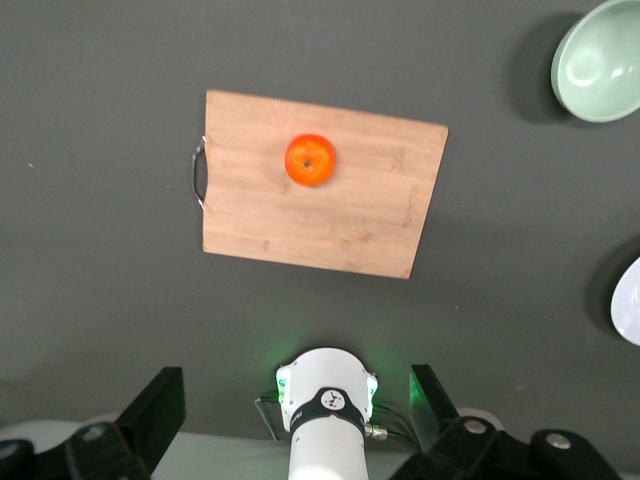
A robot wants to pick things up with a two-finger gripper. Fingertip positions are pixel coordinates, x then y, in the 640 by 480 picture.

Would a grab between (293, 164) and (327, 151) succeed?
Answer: No

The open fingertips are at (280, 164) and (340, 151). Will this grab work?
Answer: Yes

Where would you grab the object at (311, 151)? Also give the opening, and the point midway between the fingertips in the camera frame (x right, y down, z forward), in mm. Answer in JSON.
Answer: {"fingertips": [[278, 153], [341, 163]], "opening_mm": 85, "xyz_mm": [-17, -114, 518]}

